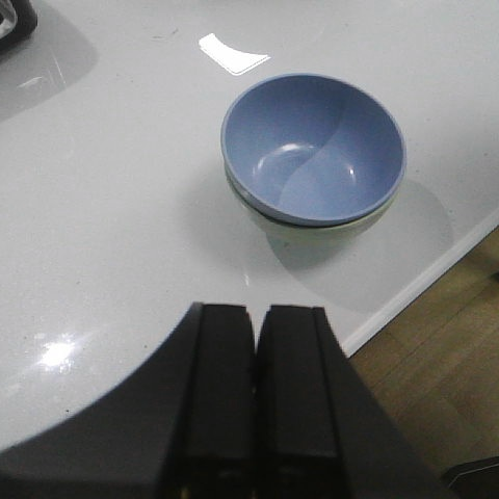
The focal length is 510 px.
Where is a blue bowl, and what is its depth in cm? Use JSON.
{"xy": [314, 151], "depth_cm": 42.6}
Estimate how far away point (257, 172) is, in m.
0.405
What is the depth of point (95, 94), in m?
0.525
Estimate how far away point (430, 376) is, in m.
1.079
